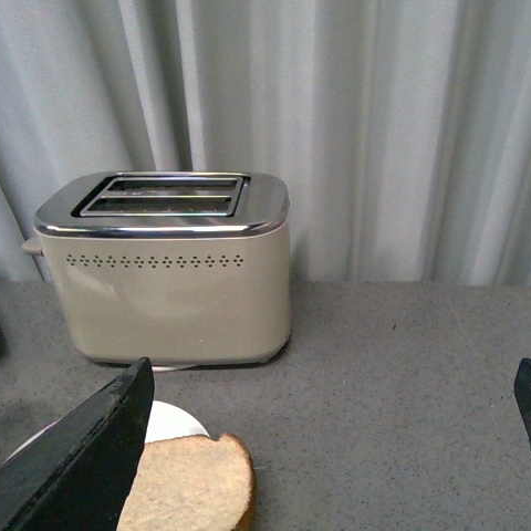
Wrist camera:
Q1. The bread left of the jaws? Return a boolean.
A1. true

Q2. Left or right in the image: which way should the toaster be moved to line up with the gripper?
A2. right

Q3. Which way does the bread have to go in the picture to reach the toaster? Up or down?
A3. up

